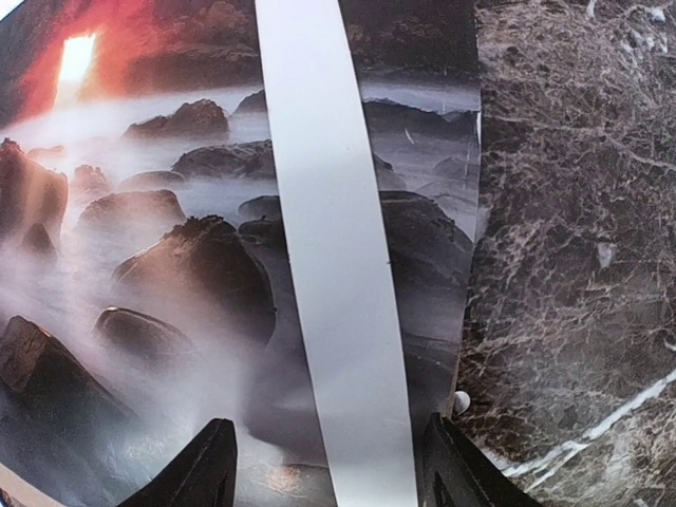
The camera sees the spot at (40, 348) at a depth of 12 centimetres.
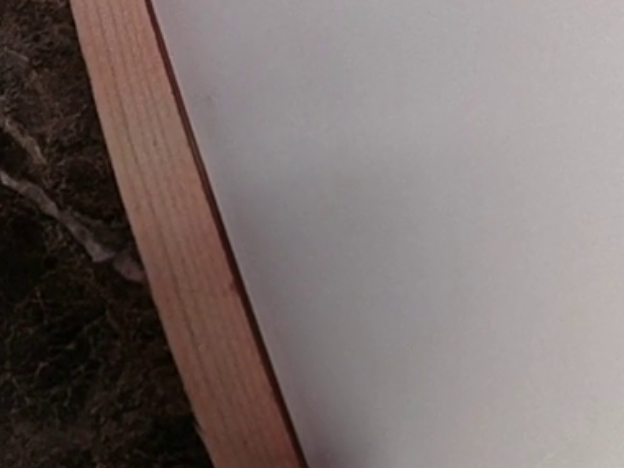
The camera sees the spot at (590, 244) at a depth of 13 centimetres.
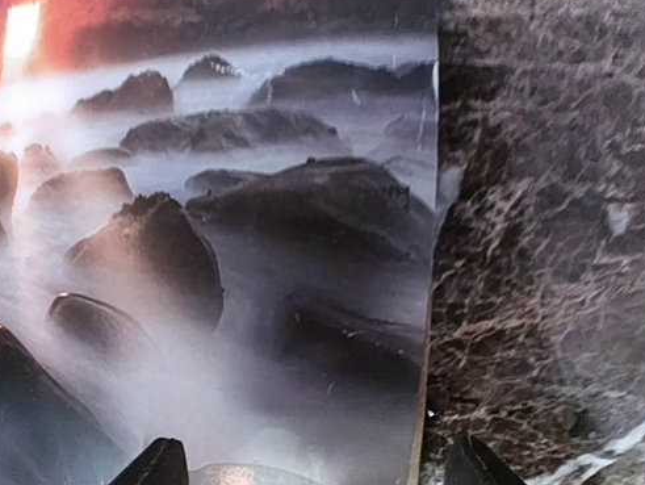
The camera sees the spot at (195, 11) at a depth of 12 centimetres.
